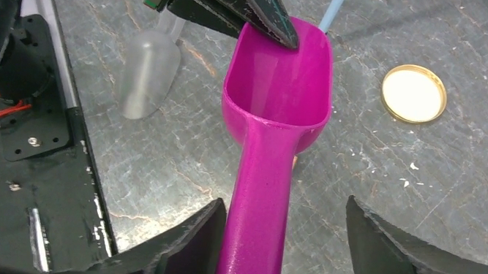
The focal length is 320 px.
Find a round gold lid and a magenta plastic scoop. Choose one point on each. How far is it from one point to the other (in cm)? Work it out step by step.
Round gold lid: at (414, 96), depth ≈ 41.6 cm
Magenta plastic scoop: at (276, 99), depth ≈ 20.7 cm
Gap across the image ≈ 18.1 cm
Depth gap = 41.6 - 20.7 = 20.9 cm
Straight-line distance = √(gap across the image² + depth gap²) = √(18.1² + 20.9²) = 27.6 cm
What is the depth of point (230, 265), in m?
0.103
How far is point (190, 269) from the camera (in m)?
0.099
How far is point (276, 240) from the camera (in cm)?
11.1
